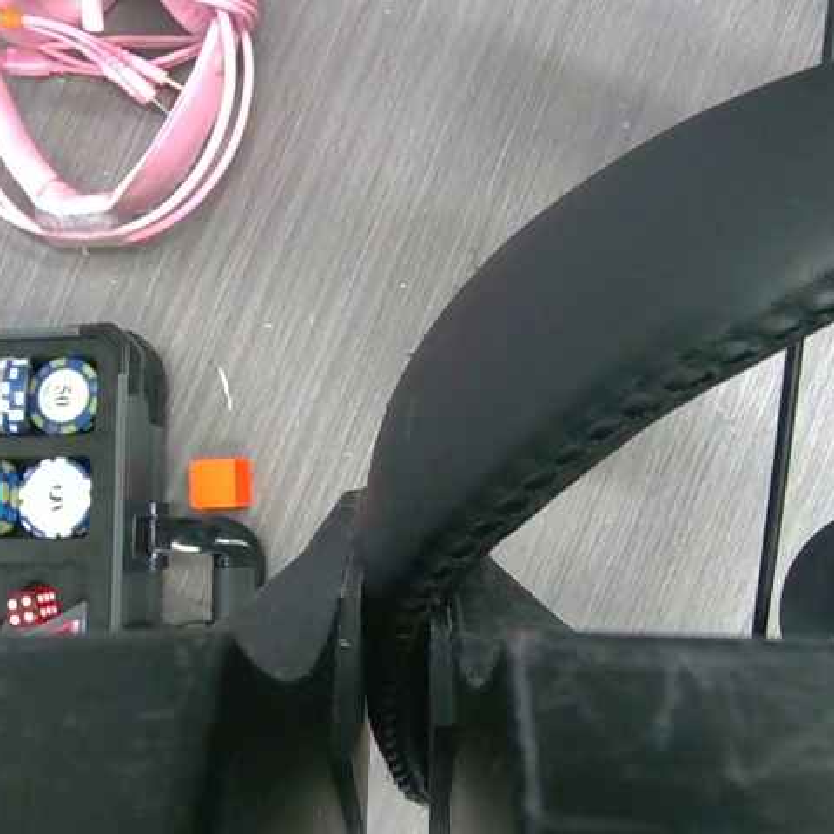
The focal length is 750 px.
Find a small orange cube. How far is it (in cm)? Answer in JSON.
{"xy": [218, 473], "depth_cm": 39.0}
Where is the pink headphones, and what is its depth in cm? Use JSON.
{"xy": [65, 221], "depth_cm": 40.2}
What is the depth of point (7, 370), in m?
0.37
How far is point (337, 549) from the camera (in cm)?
11.1
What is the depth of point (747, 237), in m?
0.07
